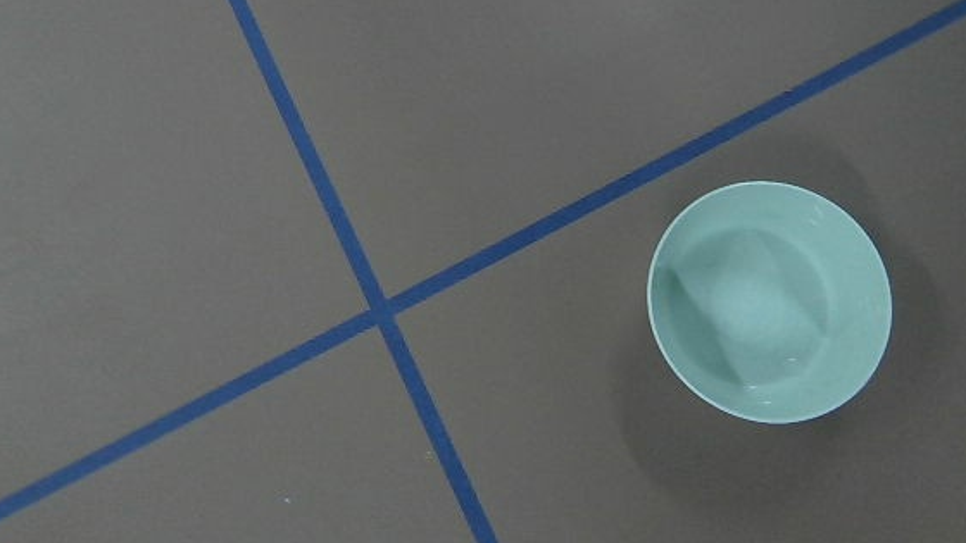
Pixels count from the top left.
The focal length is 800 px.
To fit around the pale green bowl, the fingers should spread 12 centimeters.
